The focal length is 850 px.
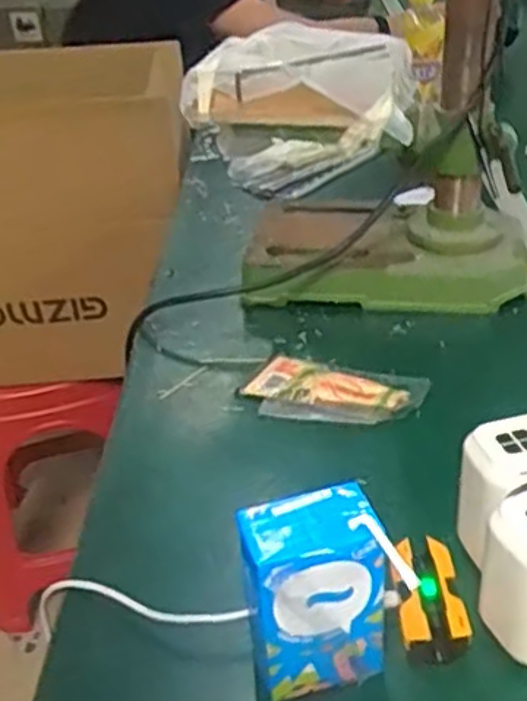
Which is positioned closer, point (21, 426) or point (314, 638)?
point (314, 638)

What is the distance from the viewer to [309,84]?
0.78 m

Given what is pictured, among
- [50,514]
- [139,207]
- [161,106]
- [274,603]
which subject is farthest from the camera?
[50,514]

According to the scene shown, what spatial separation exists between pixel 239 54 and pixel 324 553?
1.801 feet

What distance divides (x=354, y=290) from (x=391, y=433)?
22.3 centimetres

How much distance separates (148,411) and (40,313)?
0.66 metres

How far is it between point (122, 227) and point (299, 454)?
27.00 inches

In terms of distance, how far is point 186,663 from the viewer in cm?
47.4

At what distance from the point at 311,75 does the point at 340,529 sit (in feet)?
1.68

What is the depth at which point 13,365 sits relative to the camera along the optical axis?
1.39 metres

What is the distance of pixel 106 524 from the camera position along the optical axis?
0.61 meters

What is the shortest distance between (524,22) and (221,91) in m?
1.42

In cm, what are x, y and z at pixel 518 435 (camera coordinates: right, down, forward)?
(15.1, 5.0, 48.9)

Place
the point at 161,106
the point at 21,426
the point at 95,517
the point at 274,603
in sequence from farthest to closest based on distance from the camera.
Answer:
the point at 21,426 → the point at 161,106 → the point at 95,517 → the point at 274,603

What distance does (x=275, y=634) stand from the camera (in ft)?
1.38

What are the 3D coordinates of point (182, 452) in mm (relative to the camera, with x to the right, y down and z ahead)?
(-63, 81, 669)

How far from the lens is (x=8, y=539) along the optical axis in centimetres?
153.1

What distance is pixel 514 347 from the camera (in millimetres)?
768

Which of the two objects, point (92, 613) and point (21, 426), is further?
point (21, 426)

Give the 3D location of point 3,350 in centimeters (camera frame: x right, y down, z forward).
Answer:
(-40.9, 0.2, 137.8)

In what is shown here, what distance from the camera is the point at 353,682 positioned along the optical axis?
45.1cm

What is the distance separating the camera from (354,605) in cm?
42.6

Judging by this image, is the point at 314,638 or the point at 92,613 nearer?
the point at 314,638
